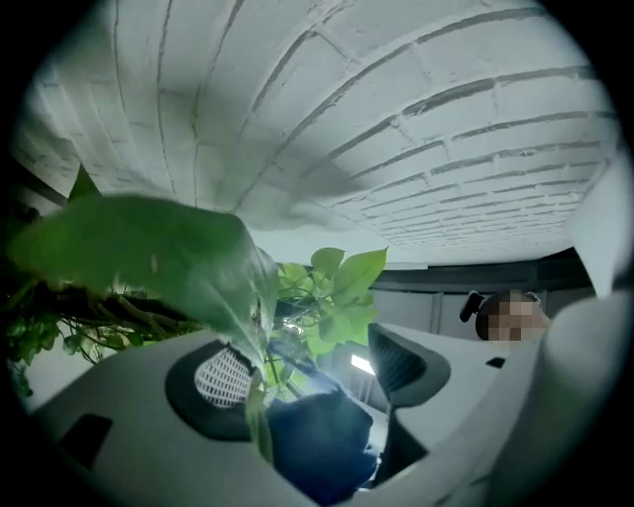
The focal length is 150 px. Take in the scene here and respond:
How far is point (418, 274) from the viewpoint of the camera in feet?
6.540

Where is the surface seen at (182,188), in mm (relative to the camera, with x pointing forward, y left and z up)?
(308, 356, 170)

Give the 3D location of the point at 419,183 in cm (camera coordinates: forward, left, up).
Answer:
(25.1, -21.1, 13.7)

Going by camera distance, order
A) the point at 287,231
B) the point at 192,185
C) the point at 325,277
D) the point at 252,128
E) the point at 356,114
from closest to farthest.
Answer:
the point at 356,114, the point at 252,128, the point at 192,185, the point at 325,277, the point at 287,231

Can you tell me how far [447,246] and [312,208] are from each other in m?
0.799

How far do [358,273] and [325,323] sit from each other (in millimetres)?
164

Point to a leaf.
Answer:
(178, 262)

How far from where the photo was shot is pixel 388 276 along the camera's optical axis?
92.12 inches

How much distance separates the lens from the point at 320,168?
9.95 inches

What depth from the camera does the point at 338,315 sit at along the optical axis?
365 mm

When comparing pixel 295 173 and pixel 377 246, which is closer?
pixel 295 173

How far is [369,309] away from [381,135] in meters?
0.331

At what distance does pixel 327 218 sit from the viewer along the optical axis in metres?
0.485

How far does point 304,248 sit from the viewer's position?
1.013 meters

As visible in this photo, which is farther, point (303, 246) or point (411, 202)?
point (303, 246)

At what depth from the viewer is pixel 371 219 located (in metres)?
0.463

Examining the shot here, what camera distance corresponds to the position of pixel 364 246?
2.789 feet

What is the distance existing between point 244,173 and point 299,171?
0.381ft
